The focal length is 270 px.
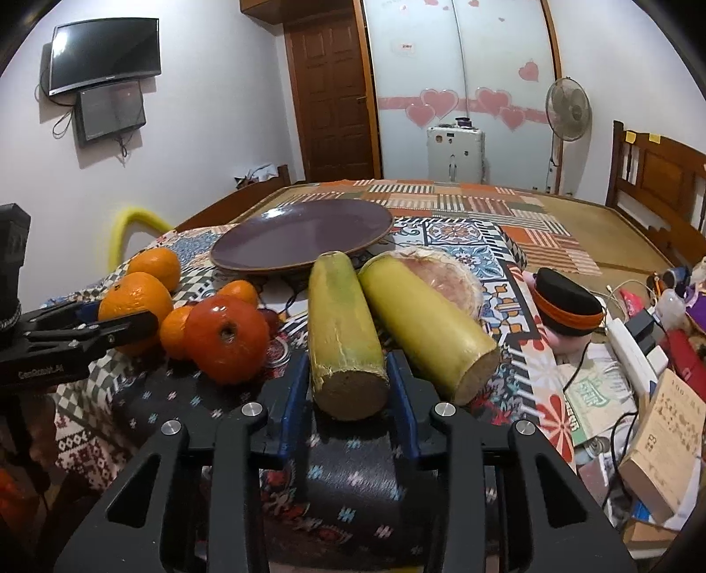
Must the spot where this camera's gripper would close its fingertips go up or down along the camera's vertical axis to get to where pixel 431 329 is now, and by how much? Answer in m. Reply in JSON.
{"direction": "up", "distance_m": 0.019}

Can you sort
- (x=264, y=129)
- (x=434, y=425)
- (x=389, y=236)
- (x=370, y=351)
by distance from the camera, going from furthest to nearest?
(x=264, y=129)
(x=389, y=236)
(x=370, y=351)
(x=434, y=425)

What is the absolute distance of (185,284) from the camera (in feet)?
0.849

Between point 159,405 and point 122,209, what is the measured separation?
1423mm

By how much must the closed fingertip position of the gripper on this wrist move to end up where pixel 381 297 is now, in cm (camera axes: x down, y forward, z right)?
(-3.4, 2.8, 2.0)

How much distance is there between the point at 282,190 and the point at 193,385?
1381 mm

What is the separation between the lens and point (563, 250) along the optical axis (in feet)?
1.930

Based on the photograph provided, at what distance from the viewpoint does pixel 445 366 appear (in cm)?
11.0

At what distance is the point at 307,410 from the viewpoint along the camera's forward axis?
126 millimetres

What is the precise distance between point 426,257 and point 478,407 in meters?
0.116

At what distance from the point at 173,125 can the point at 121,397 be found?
5.779 ft

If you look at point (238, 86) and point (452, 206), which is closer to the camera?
point (452, 206)

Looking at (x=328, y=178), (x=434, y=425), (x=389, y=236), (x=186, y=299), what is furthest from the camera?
(x=328, y=178)

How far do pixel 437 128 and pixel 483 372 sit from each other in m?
1.791

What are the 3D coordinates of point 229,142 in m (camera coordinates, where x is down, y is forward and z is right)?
(-1.154, 1.729, -0.883)

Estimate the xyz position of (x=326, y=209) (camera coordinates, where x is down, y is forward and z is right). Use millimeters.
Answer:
(-108, 344, -24)

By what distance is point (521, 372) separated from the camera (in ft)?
0.410

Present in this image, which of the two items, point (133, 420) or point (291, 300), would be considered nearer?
point (133, 420)

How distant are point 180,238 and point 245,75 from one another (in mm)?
2247

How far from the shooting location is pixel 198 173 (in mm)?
1497

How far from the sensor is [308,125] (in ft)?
8.101

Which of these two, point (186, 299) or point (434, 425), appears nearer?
point (434, 425)

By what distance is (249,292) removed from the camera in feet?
0.591

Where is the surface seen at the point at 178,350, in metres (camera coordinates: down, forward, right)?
(0.036, 0.144, -0.102)

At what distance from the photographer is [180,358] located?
5.80 inches

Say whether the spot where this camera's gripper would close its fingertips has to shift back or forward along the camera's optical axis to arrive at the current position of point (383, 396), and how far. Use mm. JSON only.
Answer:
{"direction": "back", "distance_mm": 24}

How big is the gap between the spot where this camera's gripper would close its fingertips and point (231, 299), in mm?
70
